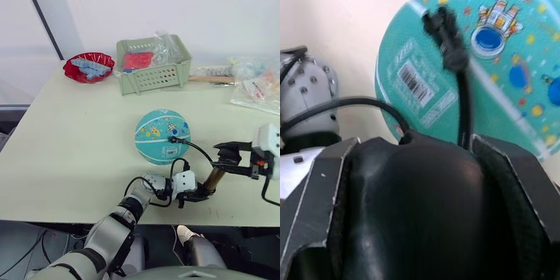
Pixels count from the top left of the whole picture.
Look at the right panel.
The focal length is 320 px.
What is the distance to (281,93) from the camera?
241 millimetres

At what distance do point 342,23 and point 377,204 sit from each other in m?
0.40

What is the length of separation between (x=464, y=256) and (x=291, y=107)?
0.684ft

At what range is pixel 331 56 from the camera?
371 mm

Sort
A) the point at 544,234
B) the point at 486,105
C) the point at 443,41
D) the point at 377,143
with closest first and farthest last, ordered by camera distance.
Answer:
1. the point at 544,234
2. the point at 377,143
3. the point at 443,41
4. the point at 486,105

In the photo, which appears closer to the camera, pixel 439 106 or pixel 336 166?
pixel 336 166

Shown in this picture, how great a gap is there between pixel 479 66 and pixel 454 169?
0.495 ft

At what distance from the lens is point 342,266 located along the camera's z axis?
65 mm

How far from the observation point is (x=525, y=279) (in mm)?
68

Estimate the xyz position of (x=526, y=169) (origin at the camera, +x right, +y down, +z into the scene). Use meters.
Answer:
(0.023, 0.006, 0.074)

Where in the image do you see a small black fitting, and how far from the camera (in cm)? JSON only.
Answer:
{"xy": [444, 37], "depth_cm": 18.5}

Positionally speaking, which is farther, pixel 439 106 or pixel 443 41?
pixel 439 106

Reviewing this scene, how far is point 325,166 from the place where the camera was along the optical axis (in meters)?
0.07

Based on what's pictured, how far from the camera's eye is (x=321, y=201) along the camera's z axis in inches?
2.52

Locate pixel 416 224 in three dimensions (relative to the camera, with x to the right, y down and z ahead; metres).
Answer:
(-0.001, 0.017, 0.066)

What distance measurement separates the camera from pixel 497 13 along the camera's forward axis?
0.706ft

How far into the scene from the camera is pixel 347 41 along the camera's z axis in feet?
1.29

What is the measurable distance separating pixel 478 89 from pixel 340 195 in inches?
6.39
